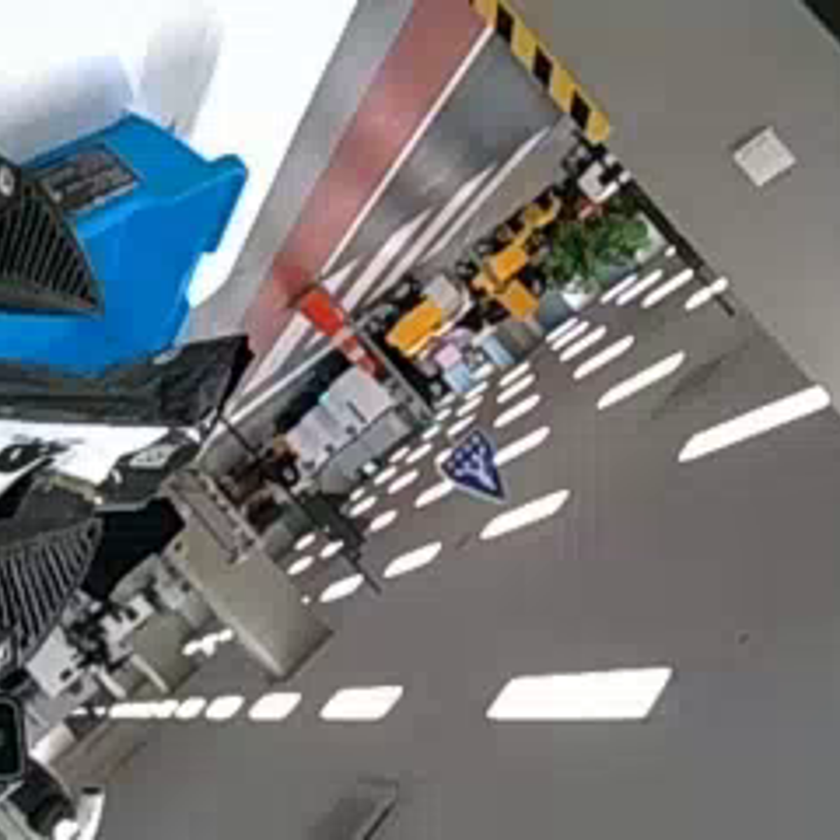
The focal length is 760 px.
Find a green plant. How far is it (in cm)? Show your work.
Pixel: (593, 246)
Opposite edges: (590, 220), (604, 282)
Apparent size = √((604 - 590)² + (282 - 220)²) = 64 px
Actual size ≈ 85.9 cm
Depth = focal length · actual size / apparent size = 760 · 85.9 / 64 = 1020.1 cm
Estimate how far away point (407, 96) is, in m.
3.293
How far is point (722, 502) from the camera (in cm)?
419.4
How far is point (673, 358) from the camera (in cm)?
690.3
